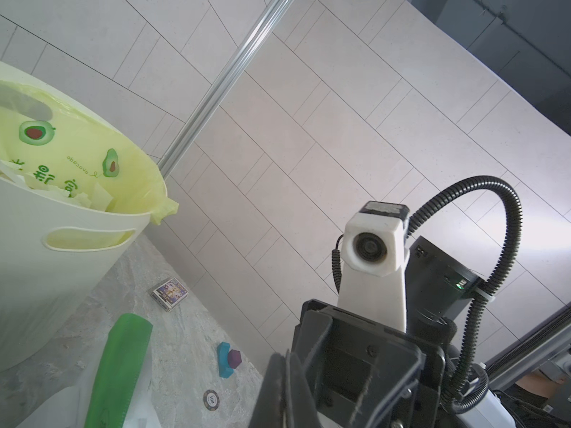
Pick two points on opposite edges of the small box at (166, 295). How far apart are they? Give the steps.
Real span: about 7.5 cm
Edges: (158, 303), (180, 283)
Apparent span = sqrt((180 - 158)^2 + (303 - 283)^2) = 30 px
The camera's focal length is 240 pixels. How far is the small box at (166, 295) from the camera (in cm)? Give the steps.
Depth = focal length * real span / apparent span = 240 * 7.5 / 30 = 60.0 cm
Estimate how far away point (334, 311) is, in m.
0.181
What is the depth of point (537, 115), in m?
0.542
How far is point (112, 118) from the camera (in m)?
0.540
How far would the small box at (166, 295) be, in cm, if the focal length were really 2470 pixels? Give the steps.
Depth = focal length * real span / apparent span = 2470 * 7.5 / 30 = 617.5 cm
